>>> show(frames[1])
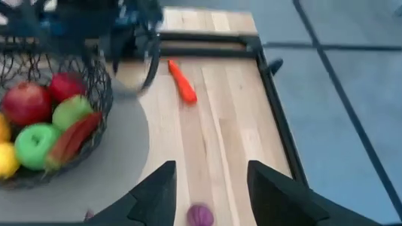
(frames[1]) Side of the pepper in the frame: left.
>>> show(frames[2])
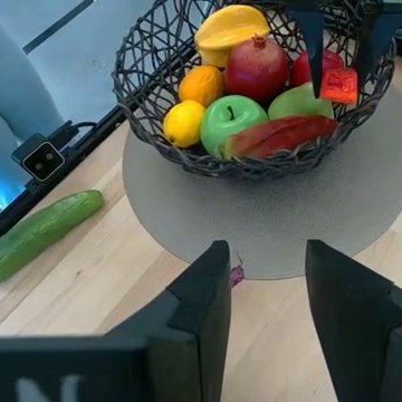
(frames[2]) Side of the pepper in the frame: right.
